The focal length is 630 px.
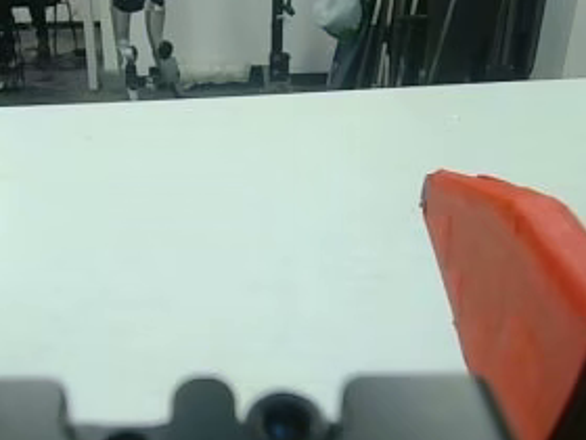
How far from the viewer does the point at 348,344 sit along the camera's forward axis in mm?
271

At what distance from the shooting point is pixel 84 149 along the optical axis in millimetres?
524

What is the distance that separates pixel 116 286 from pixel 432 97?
0.51m

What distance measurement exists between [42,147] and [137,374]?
341 millimetres

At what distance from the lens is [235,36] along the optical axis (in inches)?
152.98

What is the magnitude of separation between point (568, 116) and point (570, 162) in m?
0.15

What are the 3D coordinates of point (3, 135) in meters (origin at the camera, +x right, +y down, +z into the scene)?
(-0.269, -0.080, 0.558)

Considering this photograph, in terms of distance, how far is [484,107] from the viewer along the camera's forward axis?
0.68 m

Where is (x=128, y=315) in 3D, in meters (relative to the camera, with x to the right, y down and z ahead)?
(-0.076, 0.044, 0.282)

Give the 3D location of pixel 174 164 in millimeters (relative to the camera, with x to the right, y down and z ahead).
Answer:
(-93, -44, 489)

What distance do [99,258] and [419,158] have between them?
282 millimetres

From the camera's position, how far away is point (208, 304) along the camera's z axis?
295 mm

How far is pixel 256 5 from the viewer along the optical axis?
3815mm

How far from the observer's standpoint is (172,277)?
1.041 feet

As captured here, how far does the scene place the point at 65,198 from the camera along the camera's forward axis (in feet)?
1.36

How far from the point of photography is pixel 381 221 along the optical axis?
398mm
